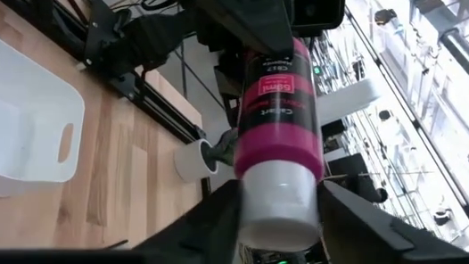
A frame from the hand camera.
Question: Find the distance between the white cap seen at x=279, y=215 and the camera. Tell me briefly.
Answer: The camera is 0.087 m from the white cap seen at x=279, y=215.

Question: need width of the white cap seen at x=279, y=215
Tell me briefly.
Answer: I'd say 0.024 m.

